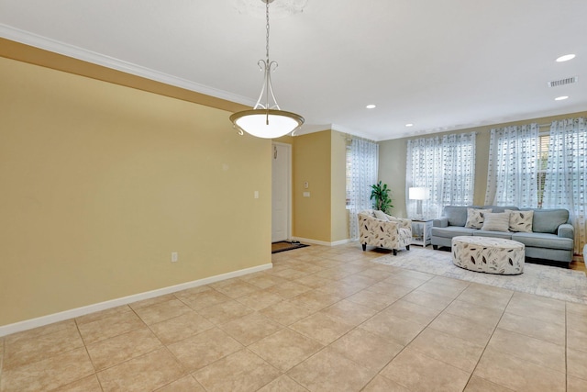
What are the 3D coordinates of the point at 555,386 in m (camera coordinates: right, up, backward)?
(1.67, -1.21, -1.71)

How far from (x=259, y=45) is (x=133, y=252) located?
8.72ft

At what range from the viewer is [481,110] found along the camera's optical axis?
16.3 ft

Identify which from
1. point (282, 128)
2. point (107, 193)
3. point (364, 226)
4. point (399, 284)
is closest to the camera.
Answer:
point (282, 128)

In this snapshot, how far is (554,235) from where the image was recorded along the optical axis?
4672mm

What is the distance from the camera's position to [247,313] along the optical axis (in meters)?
2.77

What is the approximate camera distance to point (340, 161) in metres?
6.30

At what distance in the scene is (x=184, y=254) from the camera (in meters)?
3.48

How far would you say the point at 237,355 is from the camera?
205 centimetres

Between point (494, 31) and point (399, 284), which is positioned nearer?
point (494, 31)

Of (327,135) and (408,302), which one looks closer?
(408,302)

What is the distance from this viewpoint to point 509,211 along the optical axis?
17.2ft

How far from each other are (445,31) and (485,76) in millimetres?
1450

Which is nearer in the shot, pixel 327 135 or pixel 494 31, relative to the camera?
pixel 494 31

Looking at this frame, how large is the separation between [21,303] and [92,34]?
2.57 metres

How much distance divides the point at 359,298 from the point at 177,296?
2184 mm

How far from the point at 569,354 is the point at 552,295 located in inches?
60.5

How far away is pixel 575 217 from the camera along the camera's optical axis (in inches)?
188

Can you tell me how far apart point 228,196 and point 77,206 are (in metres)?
1.73

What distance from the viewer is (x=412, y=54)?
2930mm

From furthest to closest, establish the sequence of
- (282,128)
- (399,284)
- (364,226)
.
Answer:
(364,226) > (399,284) > (282,128)

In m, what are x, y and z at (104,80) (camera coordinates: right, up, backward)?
(-2.05, 1.25, -2.91)

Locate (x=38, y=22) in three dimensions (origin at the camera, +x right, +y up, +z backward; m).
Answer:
(-2.23, 1.52, -2.35)
